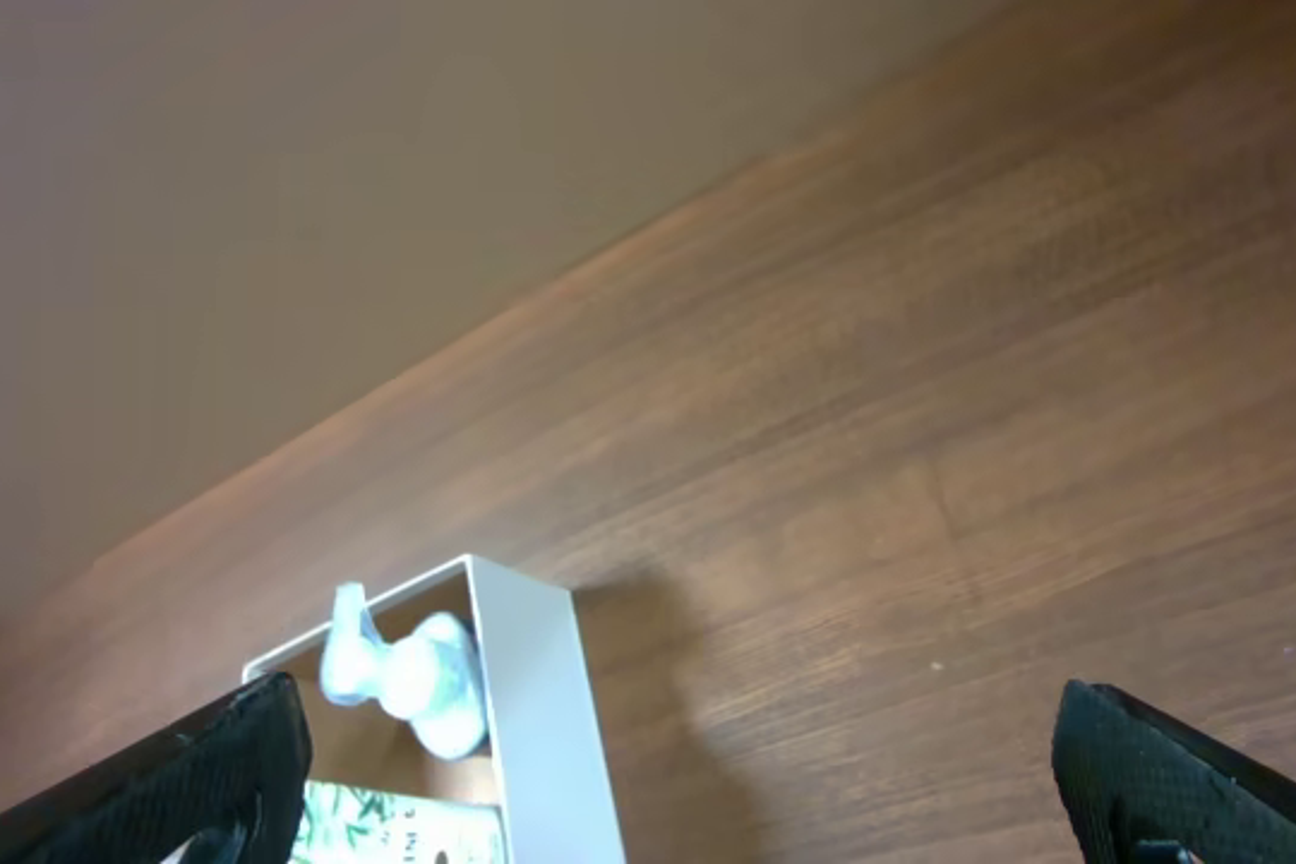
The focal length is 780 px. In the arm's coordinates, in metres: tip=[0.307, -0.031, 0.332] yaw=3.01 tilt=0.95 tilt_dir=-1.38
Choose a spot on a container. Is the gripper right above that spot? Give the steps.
Container: at (541, 718)
Going straight down, the gripper lands at: (992, 787)
Gap right in the image: about -0.230 m
Gap up in the image: about 0.035 m
Image right, in the arm's axes = (cos(yaw), sin(yaw)) = (cos(3.01), sin(3.01)) = (-0.991, 0.131)
Image up, in the arm's axes = (-sin(yaw), cos(yaw)) = (-0.131, -0.991)
Move = gap right * image right + gap up * image up = -0.230 * (-0.991, 0.131) + 0.035 * (-0.131, -0.991) = (0.223, -0.065) m
Goal = tip + move = (0.307, -0.031) + (0.223, -0.065) = (0.530, -0.096) m
Length of the move = sqrt(0.223^2 + (-0.065)^2) = 0.232 m
Lined up (within 0.02 m)? 0.232 >= 0.02, so no
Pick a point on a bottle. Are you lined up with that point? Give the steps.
Bottle: at (409, 673)
Going straight down, the gripper lands at: (992, 787)
Gap right in the image: about -0.264 m
Gap up in the image: about 0.052 m
Image right, in the arm's axes = (cos(yaw), sin(yaw)) = (cos(3.01), sin(3.01)) = (-0.991, 0.131)
Image up, in the arm's axes = (-sin(yaw), cos(yaw)) = (-0.131, -0.991)
Move = gap right * image right + gap up * image up = -0.264 * (-0.991, 0.131) + 0.052 * (-0.131, -0.991) = (0.255, -0.086) m
Goal = tip + move = (0.307, -0.031) + (0.255, -0.086) = (0.562, -0.117) m
Length of the move = sqrt(0.255^2 + (-0.086)^2) = 0.269 m
Lined up (within 0.02 m)? 0.269 >= 0.02, so no
